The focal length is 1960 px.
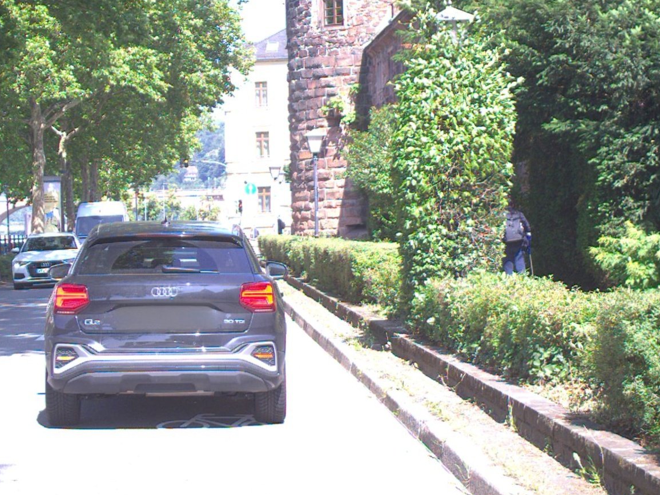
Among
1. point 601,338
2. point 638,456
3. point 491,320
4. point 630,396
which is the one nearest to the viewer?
point 638,456

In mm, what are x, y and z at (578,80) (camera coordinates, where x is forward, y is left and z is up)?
(30967, -3910, 2609)

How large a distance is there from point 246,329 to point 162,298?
0.62 m

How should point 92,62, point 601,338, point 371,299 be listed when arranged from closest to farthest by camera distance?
point 601,338
point 371,299
point 92,62

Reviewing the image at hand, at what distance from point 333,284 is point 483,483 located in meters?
24.6

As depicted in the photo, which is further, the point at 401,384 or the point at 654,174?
the point at 654,174

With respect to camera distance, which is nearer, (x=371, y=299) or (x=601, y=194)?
(x=371, y=299)

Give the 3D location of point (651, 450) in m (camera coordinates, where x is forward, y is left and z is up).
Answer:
(9.82, -1.60, -1.00)

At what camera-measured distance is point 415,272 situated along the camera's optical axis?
23.2m

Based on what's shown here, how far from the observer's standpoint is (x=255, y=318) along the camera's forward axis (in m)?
13.7

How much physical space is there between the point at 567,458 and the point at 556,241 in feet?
88.0

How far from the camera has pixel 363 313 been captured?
27.0 m

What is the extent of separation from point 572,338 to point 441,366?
431 cm

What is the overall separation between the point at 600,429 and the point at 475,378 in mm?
4495

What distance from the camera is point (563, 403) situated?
40.4 feet

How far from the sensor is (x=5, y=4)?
6425 centimetres

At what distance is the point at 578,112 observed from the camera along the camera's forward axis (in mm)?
30208

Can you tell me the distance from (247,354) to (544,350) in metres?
2.05

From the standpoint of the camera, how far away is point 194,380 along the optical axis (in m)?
13.6

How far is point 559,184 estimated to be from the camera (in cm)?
3363

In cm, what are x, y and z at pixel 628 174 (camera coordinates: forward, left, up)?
(2943, -445, 108)

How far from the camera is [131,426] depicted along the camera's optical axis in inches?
558

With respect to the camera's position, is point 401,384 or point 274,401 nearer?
point 274,401
